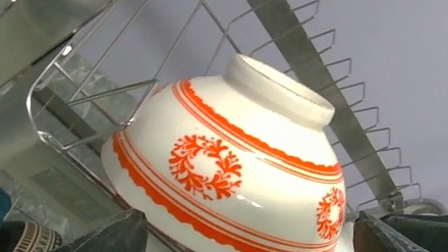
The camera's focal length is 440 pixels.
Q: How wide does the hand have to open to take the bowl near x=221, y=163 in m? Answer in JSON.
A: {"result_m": 0.091}
